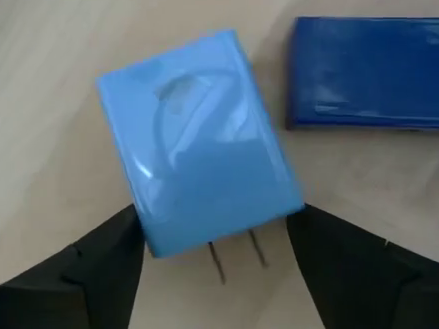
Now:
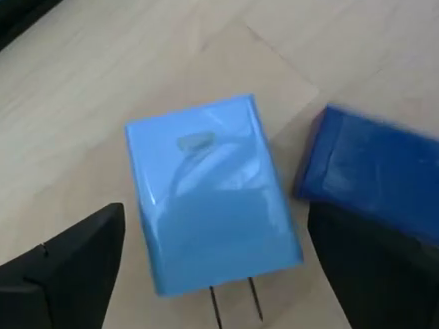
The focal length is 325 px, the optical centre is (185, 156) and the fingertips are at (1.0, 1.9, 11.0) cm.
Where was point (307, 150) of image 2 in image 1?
[289, 72]
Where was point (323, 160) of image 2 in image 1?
[308, 79]
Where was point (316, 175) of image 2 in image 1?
[305, 98]
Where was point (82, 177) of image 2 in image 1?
[69, 158]
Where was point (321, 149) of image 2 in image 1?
[303, 66]
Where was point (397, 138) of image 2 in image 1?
[379, 29]
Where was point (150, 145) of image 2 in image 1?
[125, 101]
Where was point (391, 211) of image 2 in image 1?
[391, 110]
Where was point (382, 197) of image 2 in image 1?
[379, 99]
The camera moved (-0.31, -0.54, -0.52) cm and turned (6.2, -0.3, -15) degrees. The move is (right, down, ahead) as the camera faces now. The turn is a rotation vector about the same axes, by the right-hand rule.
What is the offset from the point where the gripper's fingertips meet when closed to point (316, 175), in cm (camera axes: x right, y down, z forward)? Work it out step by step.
In image 1: (305, 98)
Lens distortion: small
Corrected for the turn = (305, 98) rotated by (-6.2, 0.3, 15) degrees = (312, 166)
Disparity in y = 166 − 175 = -9 px, too small to triangulate
Depth by eye ≈ 10.6 cm
Right of the camera = (x − centre x) × depth ÷ focal length = (316 − 185) × 10.6 ÷ 325 = 4.3 cm
Down from the camera = (y − centre y) × depth ÷ focal length = (175 − 156) × 10.6 ÷ 325 = 0.6 cm
From the fingertips = (right, down, depth) − fingertips = (4.3, 0.6, 10.6) − (1.0, 1.9, 11.0) = (3.3, -1.3, -0.4) cm
Between the fingers? maybe
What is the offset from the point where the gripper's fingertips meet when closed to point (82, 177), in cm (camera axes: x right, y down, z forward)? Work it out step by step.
In image 1: (69, 158)
Lens distortion: small
Corrected for the turn = (69, 158) rotated by (-6.2, 0.3, 15) degrees = (70, 163)
Disparity in y = 163 − 177 = -14 px
Pixels from centre = 163 − 156 = 7 px
Depth = (focal length × move down − pixels from centre × move ahead) ÷ disparity = (325 × (-0.54) − 7 × (-0.52)) ÷ (-14) = (-175.5 − (-3.64)) ÷ (-14) = -171.86 ÷ (-14) = 12.3 cm
Right of the camera = (x − centre x) × depth ÷ focal length = (82 − 185) × 12.3 ÷ 325 = -3.9 cm
Down from the camera = (y − centre y) × depth ÷ focal length = (177 − 156) × 12.3 ÷ 325 = 0.8 cm
From the fingertips = (right, down, depth) − fingertips = (-3.9, 0.8, 12.3) − (1.0, 1.9, 11.0) = (-4.9, -1.1, 1.3) cm
Between the fingers? no
